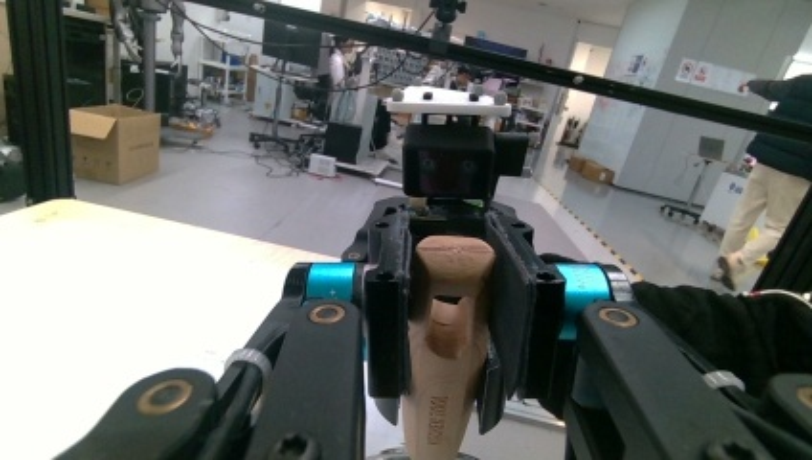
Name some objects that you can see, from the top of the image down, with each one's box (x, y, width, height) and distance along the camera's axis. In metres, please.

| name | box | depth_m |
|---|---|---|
| black monitor | [262, 19, 67, 50] | 3.384 |
| black office chair | [293, 75, 38, 48] | 3.784 |
| cardboard box | [69, 105, 92, 79] | 2.149 |

